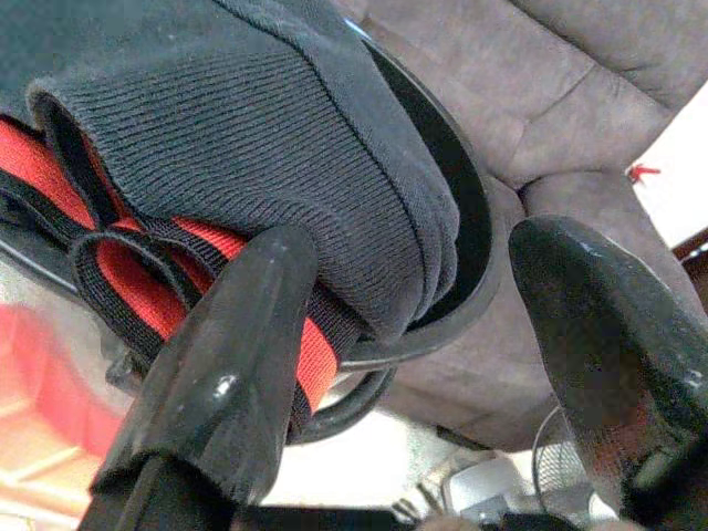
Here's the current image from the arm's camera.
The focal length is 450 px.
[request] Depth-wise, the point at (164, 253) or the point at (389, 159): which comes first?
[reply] The point at (164, 253)
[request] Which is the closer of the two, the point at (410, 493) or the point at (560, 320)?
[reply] The point at (560, 320)
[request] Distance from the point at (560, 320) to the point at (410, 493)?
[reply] 92.6 cm
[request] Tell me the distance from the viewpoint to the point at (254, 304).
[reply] 6.8 cm
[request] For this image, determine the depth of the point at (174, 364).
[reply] 6.0 cm
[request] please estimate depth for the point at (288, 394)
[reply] 7.2 cm
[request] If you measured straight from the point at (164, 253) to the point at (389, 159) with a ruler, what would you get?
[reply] 7.1 cm
